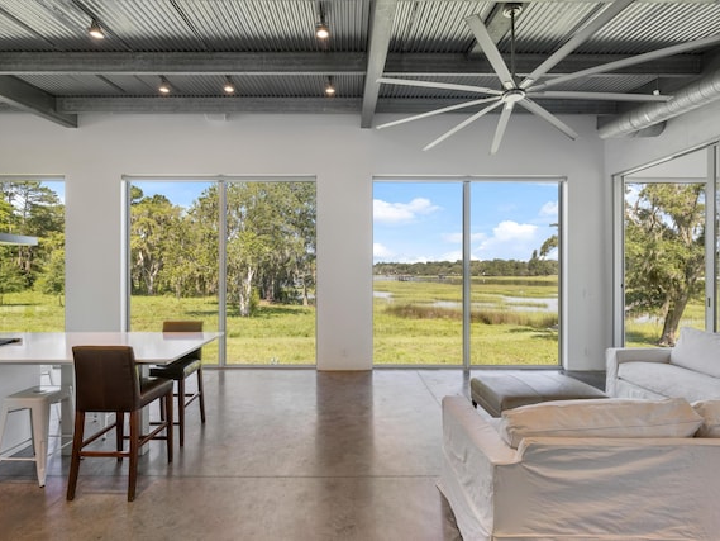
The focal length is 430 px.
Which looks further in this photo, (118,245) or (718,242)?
(118,245)

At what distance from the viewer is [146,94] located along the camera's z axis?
17.9ft

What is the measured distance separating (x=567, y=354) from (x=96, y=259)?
6431mm

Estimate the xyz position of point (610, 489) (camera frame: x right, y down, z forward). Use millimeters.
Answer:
(1006, 879, 1702)

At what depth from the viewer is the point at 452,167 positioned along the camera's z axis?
18.9 ft

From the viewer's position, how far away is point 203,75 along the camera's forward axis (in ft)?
15.7

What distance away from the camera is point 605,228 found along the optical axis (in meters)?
5.74

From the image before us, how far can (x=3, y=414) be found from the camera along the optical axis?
2.86 meters

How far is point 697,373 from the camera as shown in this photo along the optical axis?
3.54 meters

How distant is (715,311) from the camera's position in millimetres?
4123

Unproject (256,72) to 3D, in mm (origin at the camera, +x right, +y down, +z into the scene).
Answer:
(-1030, -1966, 4354)

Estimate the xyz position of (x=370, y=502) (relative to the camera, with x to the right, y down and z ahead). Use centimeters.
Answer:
(6, 136, 255)

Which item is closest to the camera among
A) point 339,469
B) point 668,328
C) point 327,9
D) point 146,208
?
point 339,469

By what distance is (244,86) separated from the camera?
5187 millimetres

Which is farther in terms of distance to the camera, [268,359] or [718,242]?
[268,359]

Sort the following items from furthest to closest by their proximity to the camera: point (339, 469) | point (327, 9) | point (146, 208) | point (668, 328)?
point (146, 208) → point (668, 328) → point (327, 9) → point (339, 469)

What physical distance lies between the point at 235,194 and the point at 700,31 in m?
5.36

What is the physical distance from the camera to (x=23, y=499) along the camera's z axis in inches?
104

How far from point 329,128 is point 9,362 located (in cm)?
428

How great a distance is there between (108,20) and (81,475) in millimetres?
3610

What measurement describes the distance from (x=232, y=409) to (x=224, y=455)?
3.49 ft

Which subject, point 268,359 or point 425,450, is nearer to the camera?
point 425,450

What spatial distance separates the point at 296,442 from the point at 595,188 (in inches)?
198
